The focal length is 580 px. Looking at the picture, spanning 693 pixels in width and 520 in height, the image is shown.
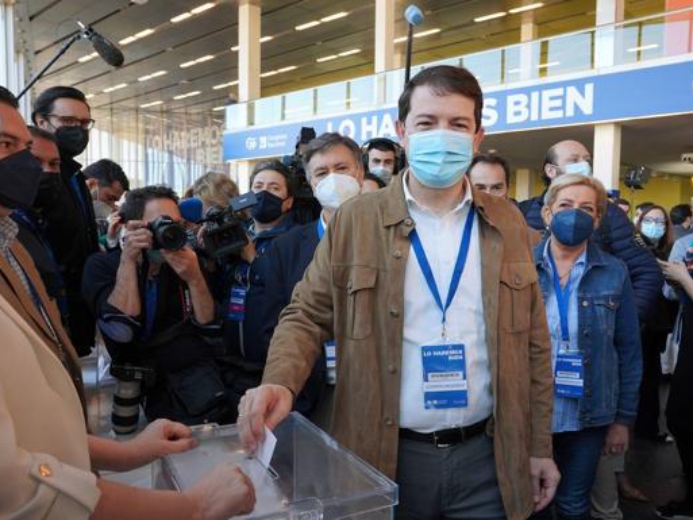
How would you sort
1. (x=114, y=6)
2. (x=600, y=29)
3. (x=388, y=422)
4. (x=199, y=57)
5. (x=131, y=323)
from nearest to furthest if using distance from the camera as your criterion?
1. (x=388, y=422)
2. (x=131, y=323)
3. (x=600, y=29)
4. (x=114, y=6)
5. (x=199, y=57)

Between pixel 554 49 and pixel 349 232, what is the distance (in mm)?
9434

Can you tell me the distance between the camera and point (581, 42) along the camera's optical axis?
30.5 feet

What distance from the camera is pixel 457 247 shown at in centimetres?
143

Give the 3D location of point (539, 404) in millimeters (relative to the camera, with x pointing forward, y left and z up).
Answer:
(1454, -488, -365)

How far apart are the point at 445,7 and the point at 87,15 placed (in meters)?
8.97

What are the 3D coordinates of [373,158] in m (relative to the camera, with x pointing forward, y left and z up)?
(3.30, -0.15, 0.58)

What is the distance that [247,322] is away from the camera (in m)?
2.07

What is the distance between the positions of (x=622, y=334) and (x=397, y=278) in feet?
3.82

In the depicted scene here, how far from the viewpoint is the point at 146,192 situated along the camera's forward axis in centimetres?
235

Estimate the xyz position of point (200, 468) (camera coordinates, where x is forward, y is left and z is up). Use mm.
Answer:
(1113, 280, -399)

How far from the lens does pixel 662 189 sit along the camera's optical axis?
17935mm

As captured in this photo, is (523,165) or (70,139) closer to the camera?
(70,139)

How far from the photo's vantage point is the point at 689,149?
38.8 feet

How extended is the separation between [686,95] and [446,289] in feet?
28.3

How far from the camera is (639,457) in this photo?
11.8ft

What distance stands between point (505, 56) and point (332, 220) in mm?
9739

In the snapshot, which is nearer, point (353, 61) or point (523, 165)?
point (523, 165)

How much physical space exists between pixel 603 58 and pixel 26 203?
375 inches

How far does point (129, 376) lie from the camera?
203 cm

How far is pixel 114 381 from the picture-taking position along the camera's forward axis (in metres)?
2.62

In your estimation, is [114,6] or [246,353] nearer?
[246,353]

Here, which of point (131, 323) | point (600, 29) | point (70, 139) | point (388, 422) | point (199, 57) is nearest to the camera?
point (388, 422)
